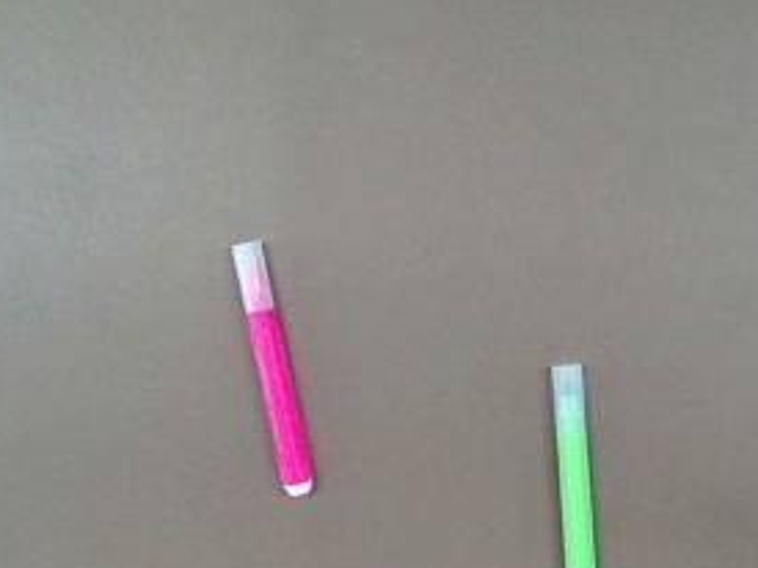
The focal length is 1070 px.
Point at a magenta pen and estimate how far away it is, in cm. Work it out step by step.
Position in the image: (249, 255)
Edges: (247, 242), (301, 496)
Size in the image = √((301 - 247)² + (496 - 242)²) = 260 px
Physical size ≈ 13.5 cm
Distance = focal length · physical size / size in the image = 1070 · 13.5 / 260 = 55.6 cm
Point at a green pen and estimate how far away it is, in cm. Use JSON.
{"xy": [566, 376], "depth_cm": 55.5}
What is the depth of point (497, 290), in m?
0.553
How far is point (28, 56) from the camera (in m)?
0.544
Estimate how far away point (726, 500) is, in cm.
56.4
